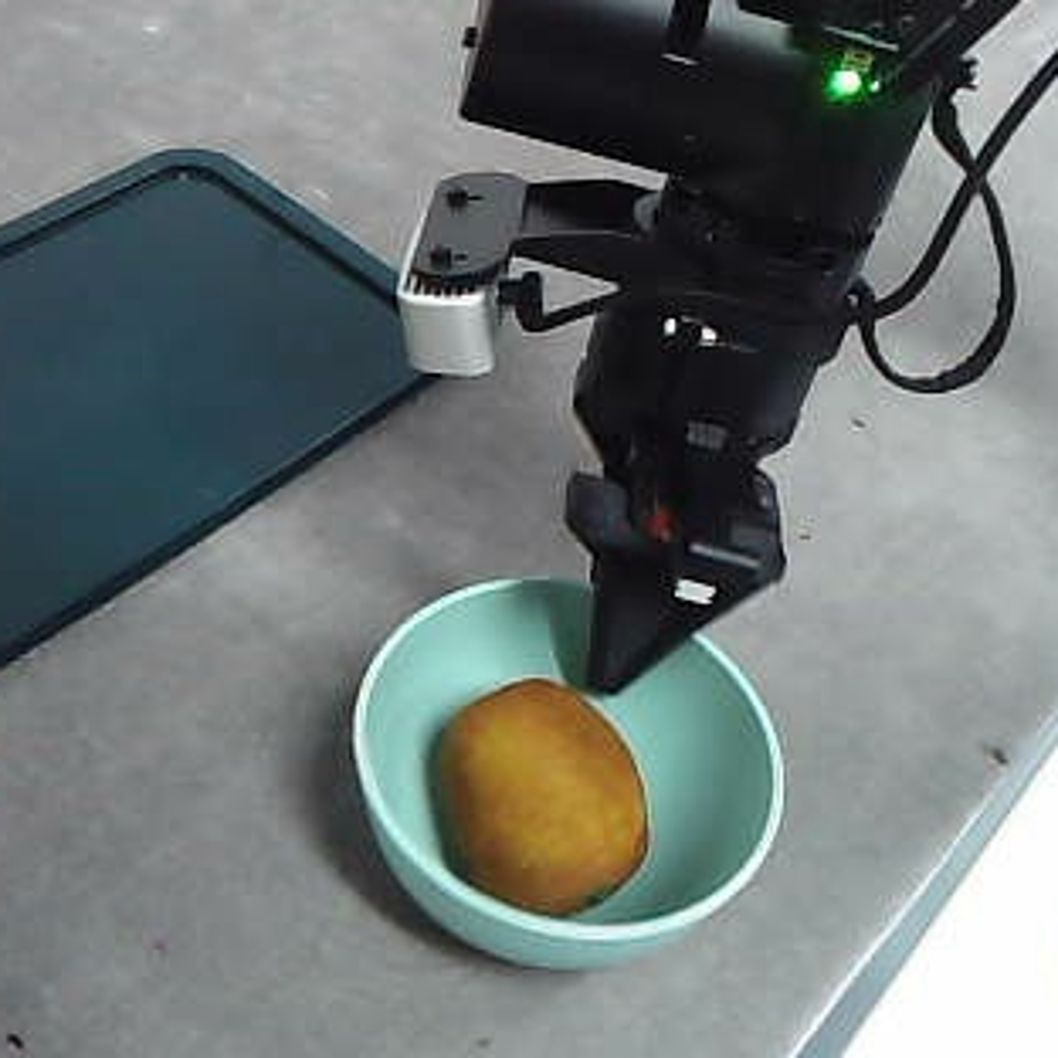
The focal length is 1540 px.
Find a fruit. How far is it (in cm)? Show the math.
Location: (544, 791)
Edge pixels: (488, 695), (593, 905)
Size in pixels = sqrt((593 - 488)^2 + (905 - 695)^2) = 235 px
True size: about 6.8 cm
Distance = focal length * true size / size in pixels = 1540 * 6.8 / 235 = 44.6 cm
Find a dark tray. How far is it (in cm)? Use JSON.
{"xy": [32, 415], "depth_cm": 54.0}
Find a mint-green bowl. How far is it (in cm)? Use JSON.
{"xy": [693, 723], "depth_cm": 45.9}
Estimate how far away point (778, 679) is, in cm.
52.6
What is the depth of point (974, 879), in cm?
48.7
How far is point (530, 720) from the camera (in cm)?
44.2
